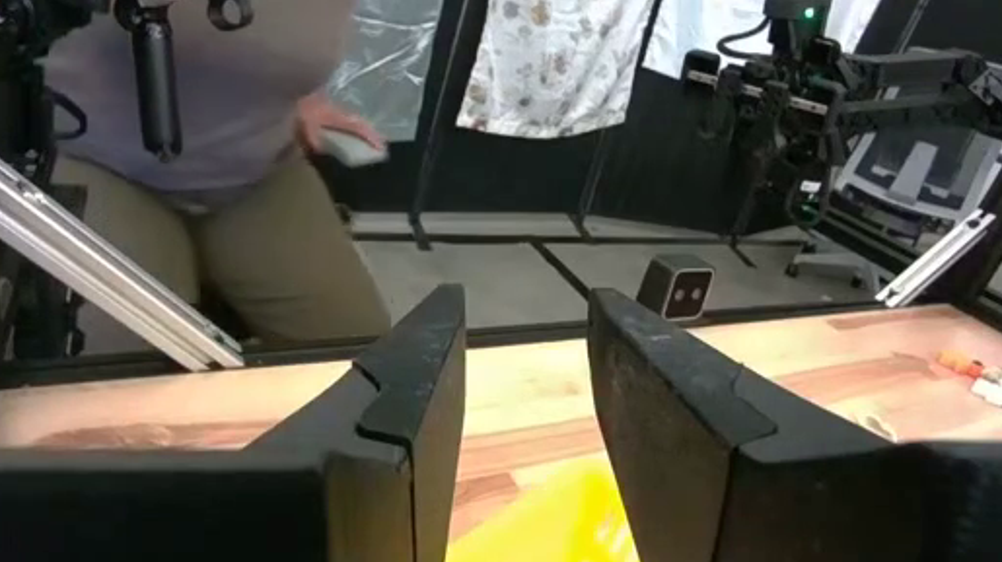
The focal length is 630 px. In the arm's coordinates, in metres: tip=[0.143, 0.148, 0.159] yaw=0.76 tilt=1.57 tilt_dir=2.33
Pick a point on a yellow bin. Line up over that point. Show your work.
Yellow bin: pixel (559, 527)
Where the gripper would land: below the image
Gap right in the image ≈ 0.067 m
Gap up in the image ≈ 0.121 m
Image right, in the arm's axes = (cos(yaw), sin(yaw)) = (cos(0.76), sin(0.76)) = (0.725, 0.689)
Image up, in the arm's axes = (-sin(yaw), cos(yaw)) = (-0.689, 0.725)
Move = gap right × image right + gap up × image up = 0.067 × (0.725, 0.689) + 0.121 × (-0.689, 0.725) = (-0.035, 0.134) m
Target = tip + move = (0.143, 0.148) + (-0.035, 0.134) = (0.108, 0.282) m
Length of the move = √((-0.035)² + 0.134²) = 0.138 m
Lined up before moving (within 0.02 m)? 0.138 ≥ 0.02, so no
